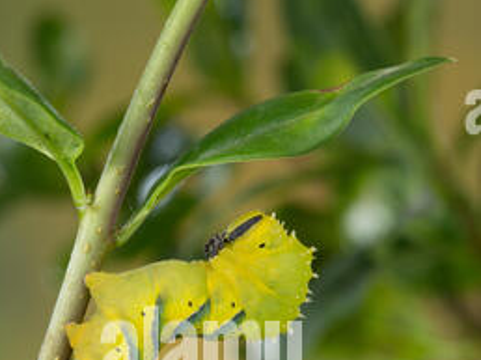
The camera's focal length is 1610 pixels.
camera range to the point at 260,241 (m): 0.349
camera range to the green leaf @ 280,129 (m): 0.279
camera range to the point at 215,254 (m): 0.348
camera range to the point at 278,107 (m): 0.280
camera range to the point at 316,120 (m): 0.276
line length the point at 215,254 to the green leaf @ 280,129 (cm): 7.2
